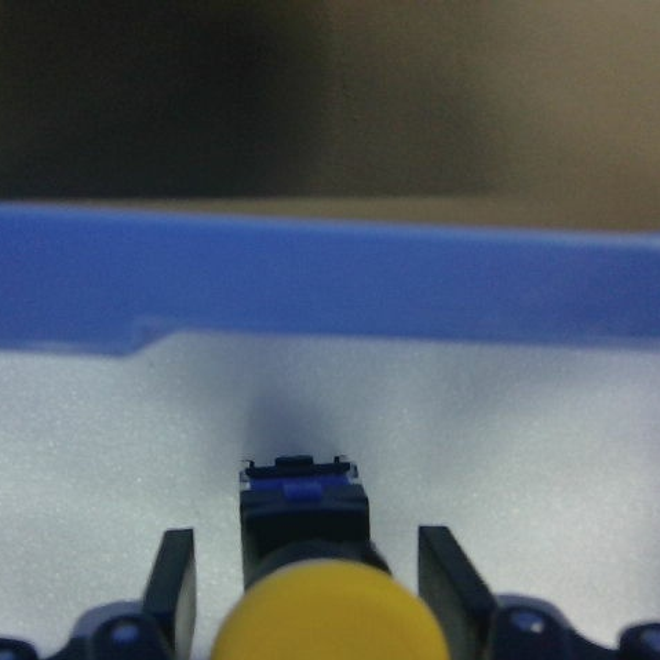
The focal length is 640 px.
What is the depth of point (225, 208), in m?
0.200
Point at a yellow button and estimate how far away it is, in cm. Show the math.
Pixel: (317, 609)
Endpoints: (232, 611), (429, 611)
Size in pixels = 429 - 232 = 197 px
Real size ≈ 3.2 cm
Depth = focal length × real size / size in pixels = 640 × 3.2 / 197 = 10.4 cm
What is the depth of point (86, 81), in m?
0.198
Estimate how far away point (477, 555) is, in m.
0.183
